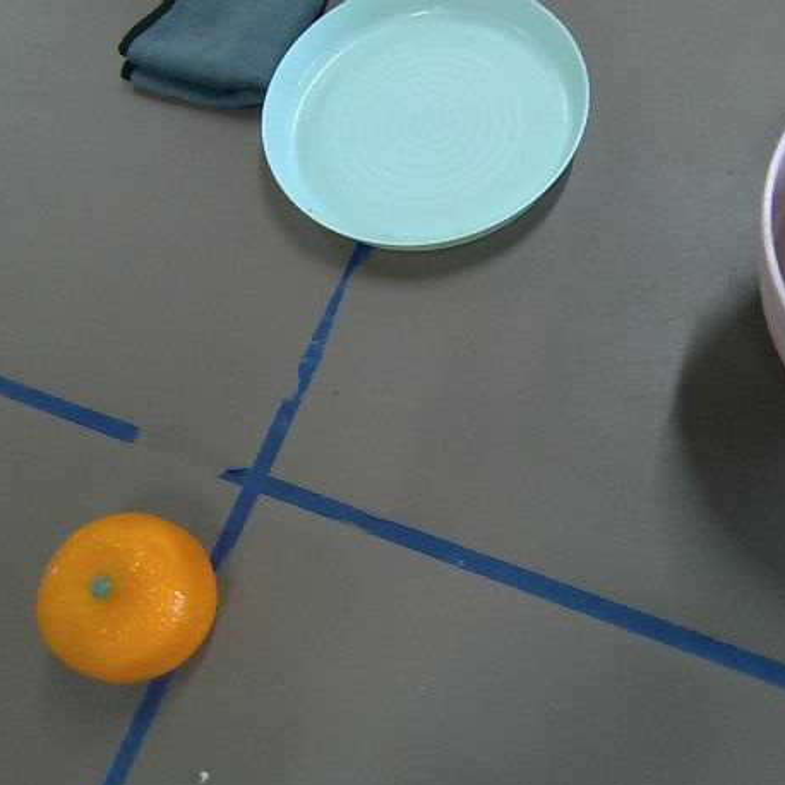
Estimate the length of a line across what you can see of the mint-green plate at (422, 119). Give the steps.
Physical size ≈ 18.3 cm
Edges: (263, 125), (585, 125)
Size in pixels = 585 − 263 = 322 px
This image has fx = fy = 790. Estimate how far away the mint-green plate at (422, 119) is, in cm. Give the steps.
Depth = focal length × physical size ÷ size in pixels = 790 × 18.3 ÷ 322 = 44.9 cm
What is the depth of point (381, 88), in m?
0.47
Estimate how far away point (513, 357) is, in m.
0.41
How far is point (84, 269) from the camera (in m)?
0.46
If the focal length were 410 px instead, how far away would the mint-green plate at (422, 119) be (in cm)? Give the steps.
Depth = focal length × physical size ÷ size in pixels = 410 × 18.3 ÷ 322 = 23.3 cm
